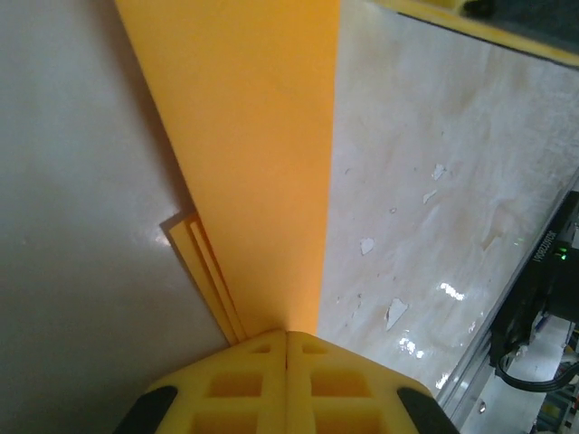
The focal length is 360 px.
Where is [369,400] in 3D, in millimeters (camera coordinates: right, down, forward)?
(15, 31, 61)

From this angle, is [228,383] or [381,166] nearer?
[228,383]

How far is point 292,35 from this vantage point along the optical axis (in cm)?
6.9

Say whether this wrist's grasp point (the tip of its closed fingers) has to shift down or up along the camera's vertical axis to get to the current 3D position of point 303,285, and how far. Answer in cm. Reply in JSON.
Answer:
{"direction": "up", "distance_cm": 1.8}

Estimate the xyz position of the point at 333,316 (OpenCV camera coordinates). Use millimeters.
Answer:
(15, 30, 110)

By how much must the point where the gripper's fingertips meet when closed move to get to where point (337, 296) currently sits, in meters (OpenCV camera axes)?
(0.016, -0.011, 0.015)

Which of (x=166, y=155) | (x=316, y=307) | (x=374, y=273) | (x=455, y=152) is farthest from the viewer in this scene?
(x=455, y=152)

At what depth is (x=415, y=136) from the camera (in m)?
0.118

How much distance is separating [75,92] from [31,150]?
1.0 cm

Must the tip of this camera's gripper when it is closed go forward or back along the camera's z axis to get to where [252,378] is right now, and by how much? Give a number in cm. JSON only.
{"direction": "back", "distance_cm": 2.1}

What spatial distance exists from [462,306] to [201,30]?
199 millimetres

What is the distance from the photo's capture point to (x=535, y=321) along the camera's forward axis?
0.285 metres

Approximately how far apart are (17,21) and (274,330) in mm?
77

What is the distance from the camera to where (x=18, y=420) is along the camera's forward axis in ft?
0.183

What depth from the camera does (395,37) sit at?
98 millimetres

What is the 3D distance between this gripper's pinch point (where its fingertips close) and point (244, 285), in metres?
0.027

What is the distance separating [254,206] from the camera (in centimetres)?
7.4

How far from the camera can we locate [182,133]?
0.060 metres

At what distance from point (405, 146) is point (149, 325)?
0.092 m

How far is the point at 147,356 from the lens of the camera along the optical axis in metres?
0.069

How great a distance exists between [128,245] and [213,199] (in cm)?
1.7

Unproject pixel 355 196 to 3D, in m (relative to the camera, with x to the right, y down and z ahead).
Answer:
(0.021, -0.007, 0.103)

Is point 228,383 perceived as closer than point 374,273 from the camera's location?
Yes

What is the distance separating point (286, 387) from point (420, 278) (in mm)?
101

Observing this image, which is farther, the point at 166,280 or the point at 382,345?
the point at 382,345

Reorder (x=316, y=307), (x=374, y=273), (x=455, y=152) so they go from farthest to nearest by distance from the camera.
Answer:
(x=455, y=152), (x=374, y=273), (x=316, y=307)

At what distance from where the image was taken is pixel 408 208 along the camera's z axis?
12.7 cm
